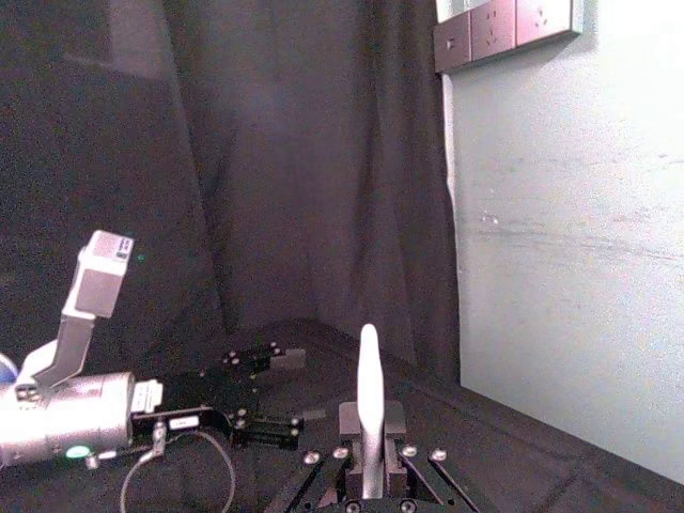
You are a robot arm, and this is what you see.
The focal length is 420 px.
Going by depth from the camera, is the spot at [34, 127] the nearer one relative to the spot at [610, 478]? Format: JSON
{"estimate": false}
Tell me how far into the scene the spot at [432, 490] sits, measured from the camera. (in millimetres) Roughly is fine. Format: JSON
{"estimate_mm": 115}
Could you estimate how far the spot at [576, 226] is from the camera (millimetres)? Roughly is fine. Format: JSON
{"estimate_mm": 686}
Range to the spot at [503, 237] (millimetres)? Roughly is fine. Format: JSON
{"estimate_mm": 798}
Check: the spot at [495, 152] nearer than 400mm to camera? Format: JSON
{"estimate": false}
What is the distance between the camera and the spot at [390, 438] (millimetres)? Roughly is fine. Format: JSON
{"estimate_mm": 140}
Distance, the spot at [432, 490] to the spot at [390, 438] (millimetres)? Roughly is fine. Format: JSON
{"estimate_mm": 27}
